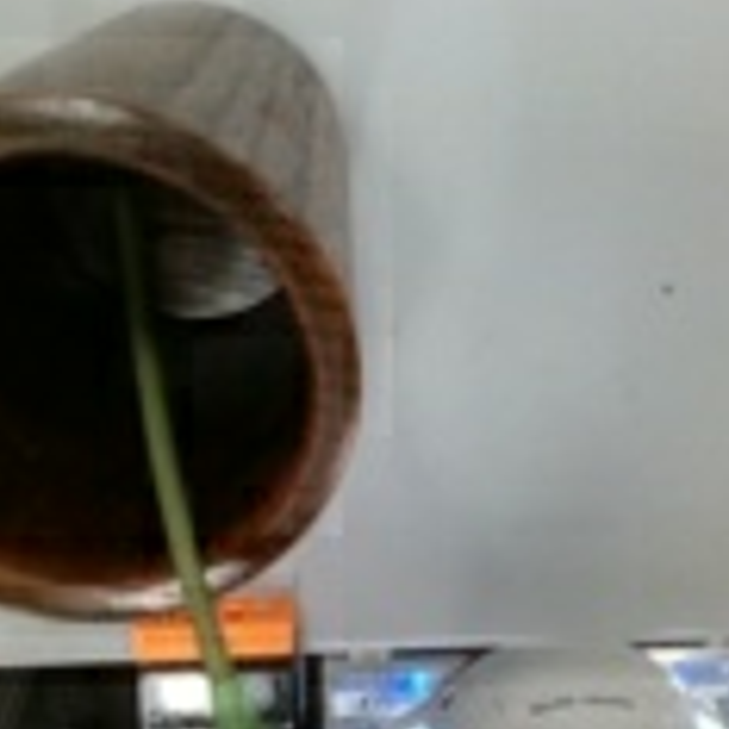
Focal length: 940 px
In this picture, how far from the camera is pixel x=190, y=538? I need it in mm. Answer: Looks like 163 mm.
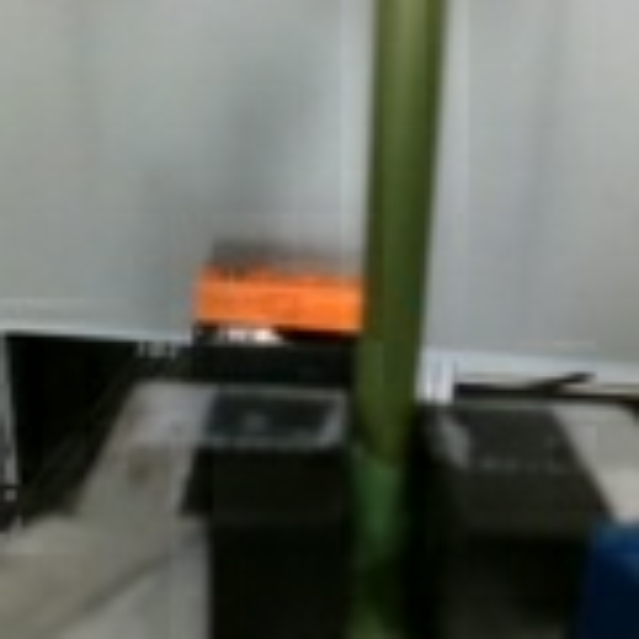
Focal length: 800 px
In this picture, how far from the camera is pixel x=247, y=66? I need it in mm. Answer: Looks like 248 mm.
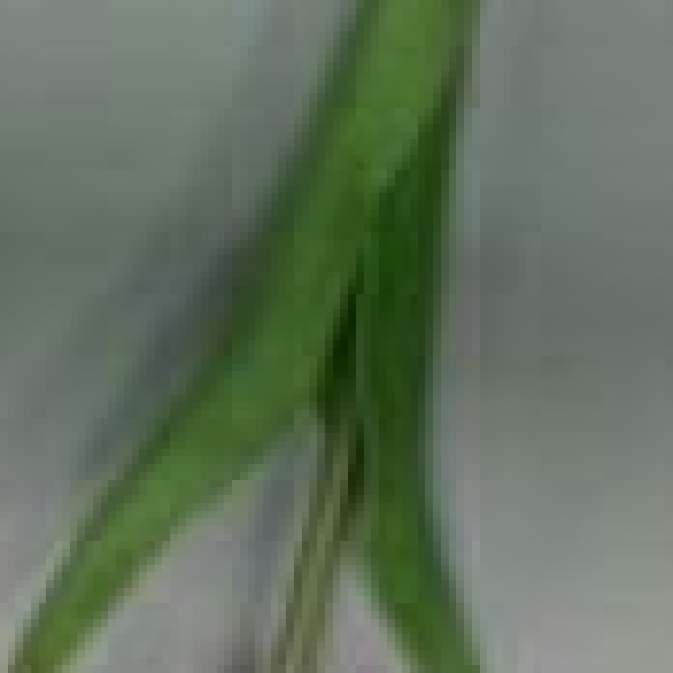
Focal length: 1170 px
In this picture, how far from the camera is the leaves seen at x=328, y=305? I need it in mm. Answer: Looks like 130 mm.
